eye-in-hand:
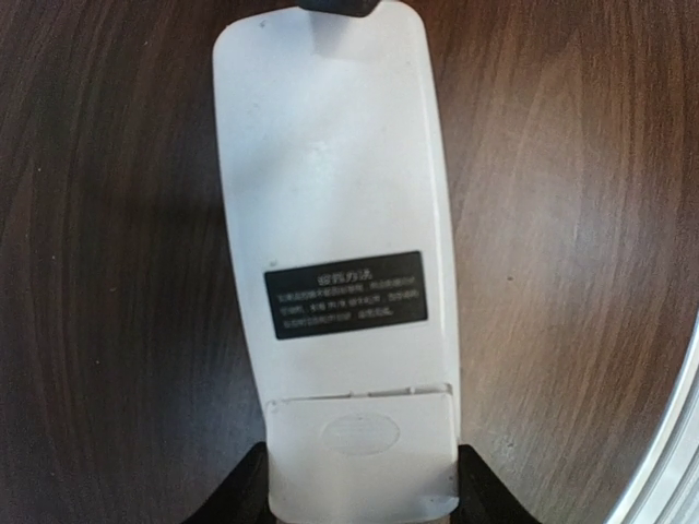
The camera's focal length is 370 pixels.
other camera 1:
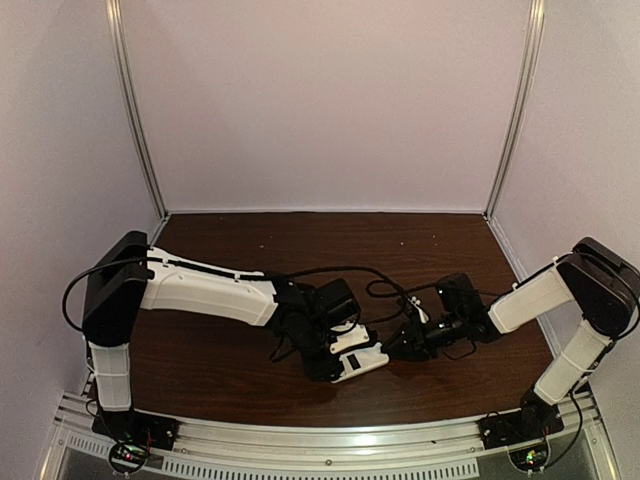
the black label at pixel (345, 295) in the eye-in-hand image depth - 8 cm.
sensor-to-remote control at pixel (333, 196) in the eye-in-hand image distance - 8 cm.
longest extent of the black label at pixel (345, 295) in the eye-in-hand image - 4 cm.
